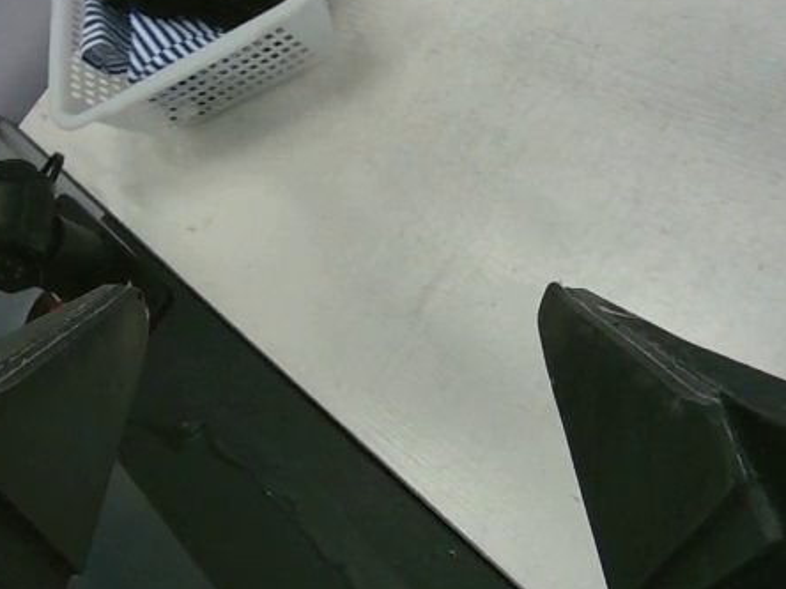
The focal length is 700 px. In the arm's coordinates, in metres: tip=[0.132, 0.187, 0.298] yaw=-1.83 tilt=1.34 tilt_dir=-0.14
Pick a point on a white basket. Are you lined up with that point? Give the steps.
White basket: pixel (282, 41)
Spot straight below the gripper: (577, 434)
Offset right in the picture ≈ -0.173 m
Offset up in the picture ≈ 0.296 m
Picture right, in the arm's axes = (cos(yaw), sin(yaw)) = (cos(-1.83), sin(-1.83)) = (-0.256, -0.967)
Picture up, in the arm's axes = (-sin(yaw), cos(yaw)) = (0.967, -0.256)
Move = offset right × picture right + offset up × picture up = -0.173 × (-0.256, -0.967) + 0.296 × (0.967, -0.256) = (0.331, 0.092) m
Target = tip + move = (0.132, 0.187) + (0.331, 0.092) = (0.463, 0.279) m
Distance to move = √(0.331² + 0.092²) = 0.344 m
Lined up (within 0.02 m)? 0.344 ≥ 0.02, so no
